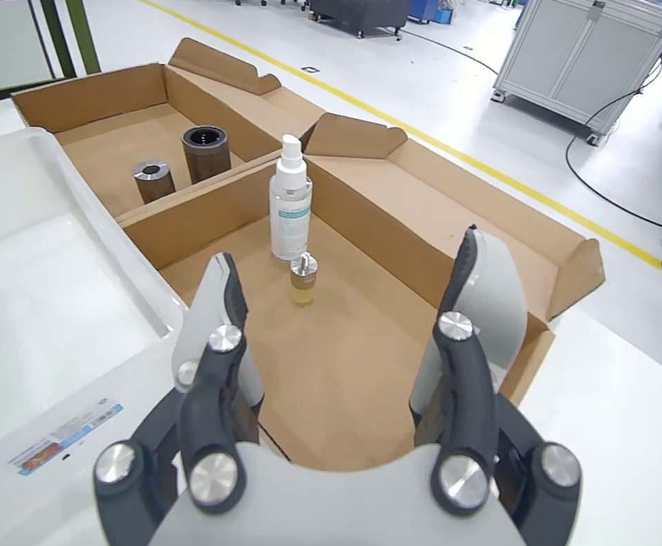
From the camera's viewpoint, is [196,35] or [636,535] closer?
[636,535]

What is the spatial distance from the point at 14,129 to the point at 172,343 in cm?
53.9

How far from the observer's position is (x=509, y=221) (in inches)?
18.63

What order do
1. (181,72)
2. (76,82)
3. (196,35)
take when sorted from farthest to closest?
(196,35) → (181,72) → (76,82)

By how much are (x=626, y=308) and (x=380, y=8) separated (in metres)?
3.68

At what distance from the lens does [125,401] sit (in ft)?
0.73

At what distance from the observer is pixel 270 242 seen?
394 mm

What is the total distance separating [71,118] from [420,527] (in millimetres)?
647

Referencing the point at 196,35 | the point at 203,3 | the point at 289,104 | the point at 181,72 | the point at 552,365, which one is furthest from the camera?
the point at 203,3

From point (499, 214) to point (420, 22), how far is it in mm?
5530

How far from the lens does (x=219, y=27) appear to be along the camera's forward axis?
2.89 metres

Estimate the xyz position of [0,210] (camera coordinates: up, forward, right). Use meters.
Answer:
(0.064, 0.344, -0.344)

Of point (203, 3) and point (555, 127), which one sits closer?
point (555, 127)

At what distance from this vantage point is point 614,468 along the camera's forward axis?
0.894 ft

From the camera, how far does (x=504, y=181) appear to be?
1736mm

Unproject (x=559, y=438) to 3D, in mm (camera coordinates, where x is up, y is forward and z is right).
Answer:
(-151, 285, 204)

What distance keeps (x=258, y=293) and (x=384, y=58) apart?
3.39m

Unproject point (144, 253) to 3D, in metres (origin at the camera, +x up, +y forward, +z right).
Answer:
(0.019, 0.330, -0.181)

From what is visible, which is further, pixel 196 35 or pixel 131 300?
pixel 196 35

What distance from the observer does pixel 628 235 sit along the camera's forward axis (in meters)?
1.57

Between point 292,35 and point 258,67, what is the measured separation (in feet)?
3.50

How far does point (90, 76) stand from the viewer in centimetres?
46.9

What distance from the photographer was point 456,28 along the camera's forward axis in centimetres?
469.2
